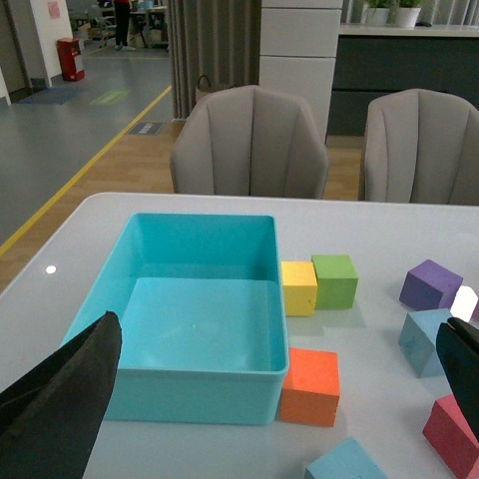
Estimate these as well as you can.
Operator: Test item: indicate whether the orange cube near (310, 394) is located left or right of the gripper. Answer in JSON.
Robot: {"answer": "right"}
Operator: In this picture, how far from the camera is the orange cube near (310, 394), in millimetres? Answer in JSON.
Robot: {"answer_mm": 414}
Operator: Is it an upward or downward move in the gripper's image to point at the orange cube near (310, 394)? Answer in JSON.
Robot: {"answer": "down"}
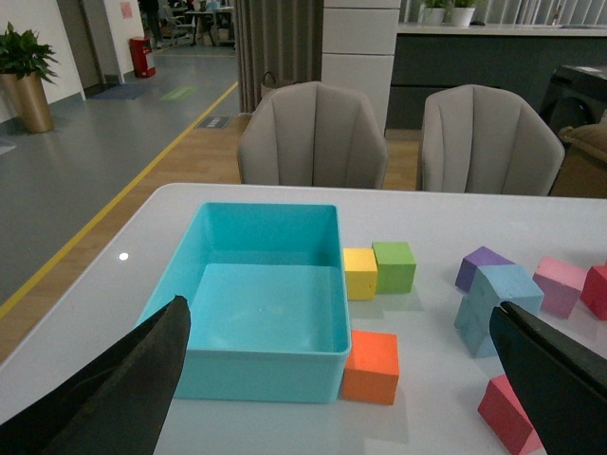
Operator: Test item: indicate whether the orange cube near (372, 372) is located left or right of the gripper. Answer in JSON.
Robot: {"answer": "right"}
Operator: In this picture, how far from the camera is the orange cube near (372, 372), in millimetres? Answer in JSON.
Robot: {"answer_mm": 413}
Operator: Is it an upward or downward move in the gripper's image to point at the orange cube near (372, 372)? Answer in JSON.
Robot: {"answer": "down"}
